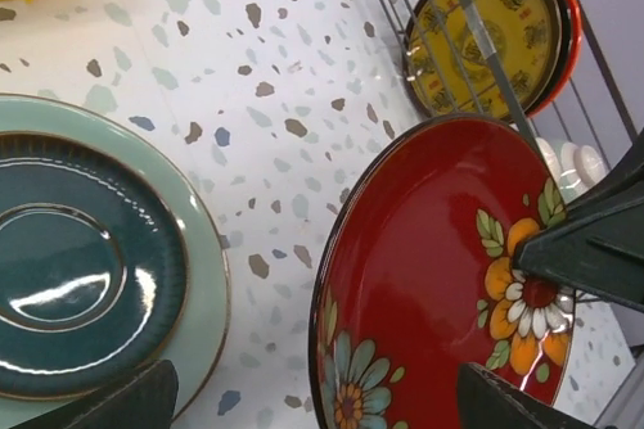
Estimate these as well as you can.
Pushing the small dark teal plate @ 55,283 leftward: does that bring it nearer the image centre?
no
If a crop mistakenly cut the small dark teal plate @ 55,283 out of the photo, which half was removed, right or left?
left
